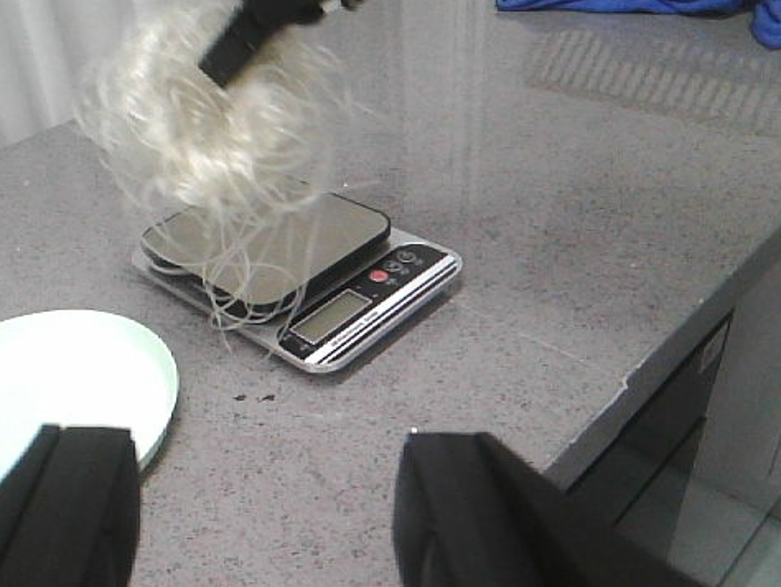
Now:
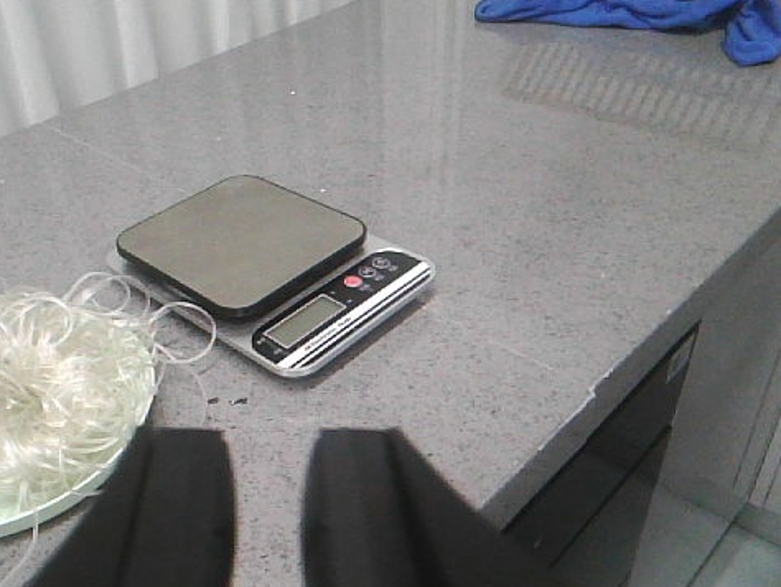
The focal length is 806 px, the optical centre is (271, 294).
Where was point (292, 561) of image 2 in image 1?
[323, 557]
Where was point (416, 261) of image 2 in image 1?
[441, 254]
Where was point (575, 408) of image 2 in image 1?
[608, 400]
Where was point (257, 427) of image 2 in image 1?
[285, 424]
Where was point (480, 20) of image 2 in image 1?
[501, 9]
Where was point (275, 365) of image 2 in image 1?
[302, 361]
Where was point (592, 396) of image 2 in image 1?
[625, 388]
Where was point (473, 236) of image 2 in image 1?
[499, 228]
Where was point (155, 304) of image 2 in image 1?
[181, 302]
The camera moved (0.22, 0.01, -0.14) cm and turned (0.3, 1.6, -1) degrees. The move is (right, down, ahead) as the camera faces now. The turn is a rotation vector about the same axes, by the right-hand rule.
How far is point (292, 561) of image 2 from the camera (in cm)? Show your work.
Same point in image 1: (323, 557)
Lens distortion: small
With the camera's turn undone = (323, 557) rotated by (-0.3, -1.6, 1) degrees = (296, 562)
Shift in x = 296 − 292 = 4 px, too small to triangulate
Estimated depth ≈ 38.7 cm
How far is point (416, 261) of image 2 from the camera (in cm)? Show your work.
Same point in image 1: (441, 254)
Lens distortion: small
With the camera's turn undone = (441, 254) rotated by (-0.3, -1.6, 1) degrees = (418, 261)
Shift in x = 418 − 416 = 2 px, too small to triangulate
Estimated depth ≈ 54.8 cm
